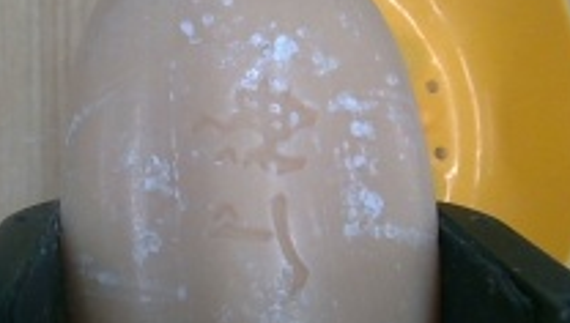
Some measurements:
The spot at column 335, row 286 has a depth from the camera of 7.8 centimetres.
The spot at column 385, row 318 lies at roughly 8.1 centimetres from the camera.
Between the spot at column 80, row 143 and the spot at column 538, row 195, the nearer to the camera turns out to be the spot at column 80, row 143.
